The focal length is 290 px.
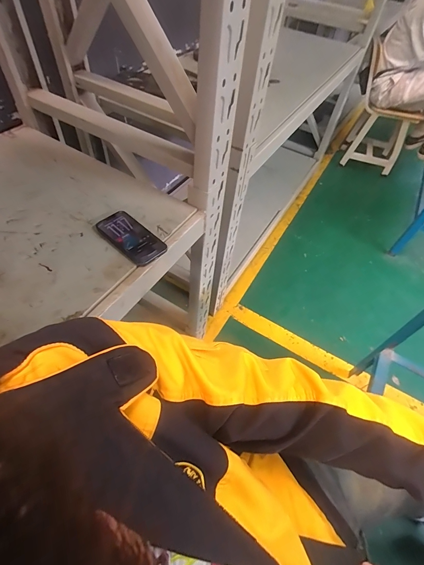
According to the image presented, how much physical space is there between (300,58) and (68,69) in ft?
3.768

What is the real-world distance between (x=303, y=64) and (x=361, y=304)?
1202 millimetres

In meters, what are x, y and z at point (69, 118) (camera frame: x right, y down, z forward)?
(-0.359, -0.413, 0.726)

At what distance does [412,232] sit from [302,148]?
36.49 inches

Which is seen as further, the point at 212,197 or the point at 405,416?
the point at 212,197

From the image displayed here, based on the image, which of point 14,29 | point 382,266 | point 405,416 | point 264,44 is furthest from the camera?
point 382,266

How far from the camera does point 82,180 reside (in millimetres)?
676

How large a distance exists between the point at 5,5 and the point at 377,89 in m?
1.840

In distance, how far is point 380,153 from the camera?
2.037 metres

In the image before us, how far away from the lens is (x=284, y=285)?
147.2cm

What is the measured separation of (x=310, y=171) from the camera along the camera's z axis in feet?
6.227

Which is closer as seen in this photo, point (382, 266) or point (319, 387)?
point (319, 387)

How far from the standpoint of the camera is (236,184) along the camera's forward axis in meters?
0.775

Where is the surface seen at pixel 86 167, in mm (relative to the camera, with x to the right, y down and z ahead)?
(-310, -284, 716)

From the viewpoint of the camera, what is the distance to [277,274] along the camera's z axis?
1.504 metres

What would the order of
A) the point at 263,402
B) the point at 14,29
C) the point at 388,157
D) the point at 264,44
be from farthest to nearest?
the point at 388,157 > the point at 14,29 > the point at 264,44 > the point at 263,402

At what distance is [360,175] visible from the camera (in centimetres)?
211.1

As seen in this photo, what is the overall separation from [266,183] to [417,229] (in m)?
0.820

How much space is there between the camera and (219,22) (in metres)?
0.387

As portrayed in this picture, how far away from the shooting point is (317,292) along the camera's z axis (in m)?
1.452

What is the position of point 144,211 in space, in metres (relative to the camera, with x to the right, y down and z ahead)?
(-0.146, -0.153, 0.628)

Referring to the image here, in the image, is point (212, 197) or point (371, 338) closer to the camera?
point (212, 197)

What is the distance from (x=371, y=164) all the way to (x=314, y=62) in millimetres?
904
